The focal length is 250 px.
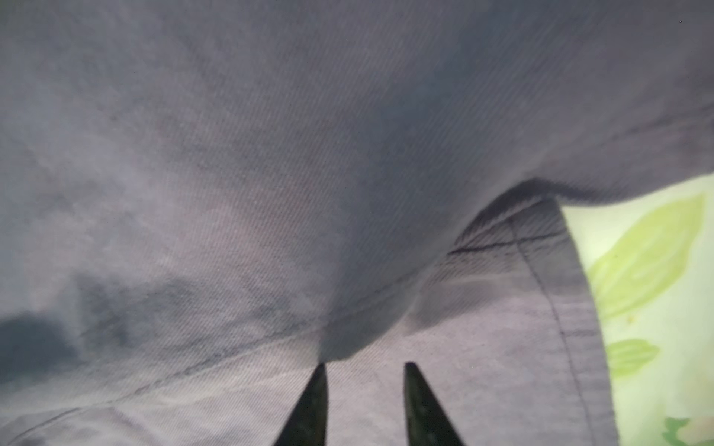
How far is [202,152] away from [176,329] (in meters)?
0.070

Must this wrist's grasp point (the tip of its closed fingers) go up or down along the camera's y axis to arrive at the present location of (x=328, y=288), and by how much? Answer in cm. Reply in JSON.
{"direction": "up", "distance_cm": 3.0}

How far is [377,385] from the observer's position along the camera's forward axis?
0.118 m

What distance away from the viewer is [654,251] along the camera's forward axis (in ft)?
0.295

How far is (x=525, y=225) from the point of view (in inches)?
3.33

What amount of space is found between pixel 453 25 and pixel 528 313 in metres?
0.100

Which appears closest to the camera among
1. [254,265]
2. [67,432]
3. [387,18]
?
[387,18]

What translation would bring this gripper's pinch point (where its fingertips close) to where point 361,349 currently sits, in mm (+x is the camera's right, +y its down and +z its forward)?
(1, -3, 14)

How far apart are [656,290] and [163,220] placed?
186 mm

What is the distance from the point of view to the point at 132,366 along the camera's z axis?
0.359 ft

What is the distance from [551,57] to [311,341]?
0.377ft

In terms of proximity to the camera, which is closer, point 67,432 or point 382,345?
point 382,345

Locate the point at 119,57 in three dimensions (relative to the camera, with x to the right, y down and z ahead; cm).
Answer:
(-7.3, -4.9, 7.5)

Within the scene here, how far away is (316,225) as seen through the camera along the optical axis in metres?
0.087

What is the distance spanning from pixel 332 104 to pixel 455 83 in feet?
0.117

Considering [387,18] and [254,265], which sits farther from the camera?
[254,265]

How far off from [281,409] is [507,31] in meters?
0.171

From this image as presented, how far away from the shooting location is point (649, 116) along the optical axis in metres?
0.074

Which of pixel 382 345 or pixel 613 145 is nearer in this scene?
pixel 613 145

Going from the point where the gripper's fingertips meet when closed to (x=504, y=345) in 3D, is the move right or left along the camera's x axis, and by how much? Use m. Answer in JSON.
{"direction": "right", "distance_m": 0.062}

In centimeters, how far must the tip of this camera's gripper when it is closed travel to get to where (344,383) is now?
2.9

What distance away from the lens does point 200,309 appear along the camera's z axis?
0.100 m

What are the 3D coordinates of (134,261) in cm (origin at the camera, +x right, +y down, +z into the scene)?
(-8.8, 1.1, 9.6)

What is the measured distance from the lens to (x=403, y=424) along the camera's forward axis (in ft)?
0.415

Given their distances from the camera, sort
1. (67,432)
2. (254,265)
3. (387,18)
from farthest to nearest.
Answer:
(67,432), (254,265), (387,18)

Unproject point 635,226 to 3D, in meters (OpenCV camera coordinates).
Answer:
(0.095, -0.002, 0.087)

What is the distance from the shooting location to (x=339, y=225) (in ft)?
0.281
